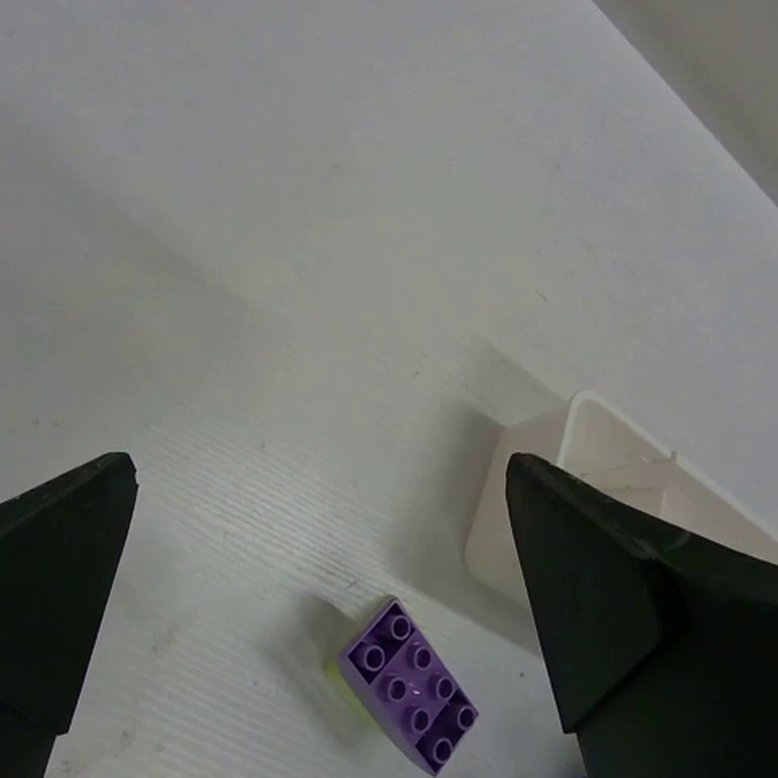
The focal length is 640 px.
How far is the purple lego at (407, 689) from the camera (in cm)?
25.0
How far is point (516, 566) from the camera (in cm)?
27.5
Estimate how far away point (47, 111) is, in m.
0.260
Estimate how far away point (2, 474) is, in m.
0.226
